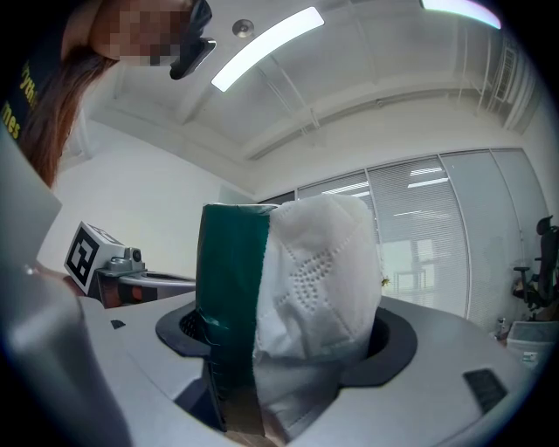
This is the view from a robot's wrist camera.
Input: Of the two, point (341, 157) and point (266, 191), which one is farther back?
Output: point (266, 191)
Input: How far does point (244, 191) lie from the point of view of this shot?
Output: approx. 2.32 metres
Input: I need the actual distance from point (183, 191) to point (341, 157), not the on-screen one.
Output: approx. 2.25 metres
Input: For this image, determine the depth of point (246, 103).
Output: approx. 1.58 metres
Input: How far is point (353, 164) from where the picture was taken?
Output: approx. 1.64 metres
